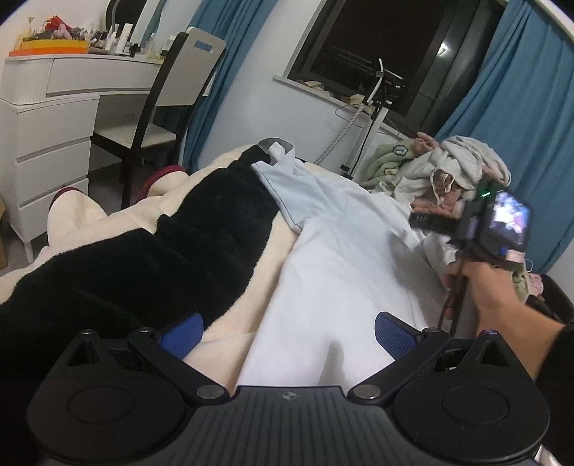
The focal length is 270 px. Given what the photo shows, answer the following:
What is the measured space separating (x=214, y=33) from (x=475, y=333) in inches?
73.55

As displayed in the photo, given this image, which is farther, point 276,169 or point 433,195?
point 433,195

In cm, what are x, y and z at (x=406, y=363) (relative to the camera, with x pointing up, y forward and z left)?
(-3.5, 7.2, -3.6)

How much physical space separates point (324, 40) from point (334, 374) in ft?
6.01

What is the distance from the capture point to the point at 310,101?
4.732 feet

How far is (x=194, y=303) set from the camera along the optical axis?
17.0cm

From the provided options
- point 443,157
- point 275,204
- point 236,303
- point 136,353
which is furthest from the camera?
point 443,157

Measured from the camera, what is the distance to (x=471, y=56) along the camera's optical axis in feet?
3.56

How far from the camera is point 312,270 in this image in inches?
9.65

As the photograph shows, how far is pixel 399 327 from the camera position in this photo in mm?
113

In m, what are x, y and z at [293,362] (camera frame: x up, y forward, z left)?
(-0.074, 0.167, -0.002)

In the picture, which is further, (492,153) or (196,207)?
(492,153)

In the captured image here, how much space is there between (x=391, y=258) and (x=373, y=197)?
0.424ft

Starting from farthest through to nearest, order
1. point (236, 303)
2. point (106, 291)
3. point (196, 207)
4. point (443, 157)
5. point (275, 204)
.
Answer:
point (443, 157) → point (275, 204) → point (196, 207) → point (236, 303) → point (106, 291)

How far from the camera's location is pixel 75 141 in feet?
2.21

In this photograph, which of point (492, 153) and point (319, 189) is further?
point (492, 153)

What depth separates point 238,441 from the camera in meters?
0.04

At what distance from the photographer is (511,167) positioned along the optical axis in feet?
3.97

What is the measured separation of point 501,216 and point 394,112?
5.108ft

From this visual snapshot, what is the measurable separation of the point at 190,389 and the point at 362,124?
143.3 cm

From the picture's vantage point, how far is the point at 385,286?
0.30 metres

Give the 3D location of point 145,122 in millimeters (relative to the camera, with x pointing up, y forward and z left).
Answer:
(506, 851, 570)

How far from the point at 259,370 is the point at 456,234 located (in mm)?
246
